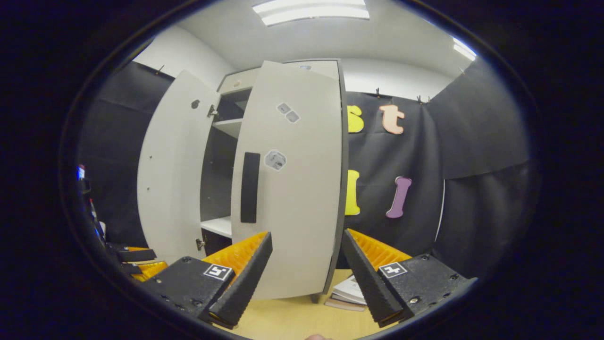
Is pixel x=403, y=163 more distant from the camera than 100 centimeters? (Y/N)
N
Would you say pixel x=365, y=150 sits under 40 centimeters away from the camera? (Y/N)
N
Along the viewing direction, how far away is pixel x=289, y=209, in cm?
33.8 centimeters
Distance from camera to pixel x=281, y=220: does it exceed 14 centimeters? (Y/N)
Y
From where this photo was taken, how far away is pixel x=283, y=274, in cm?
32.5 centimeters
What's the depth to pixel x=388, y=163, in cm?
79.7 centimeters
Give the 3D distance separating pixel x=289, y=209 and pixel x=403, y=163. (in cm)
78.8 centimeters
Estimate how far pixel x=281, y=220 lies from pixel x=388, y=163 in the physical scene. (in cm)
75.4 centimeters
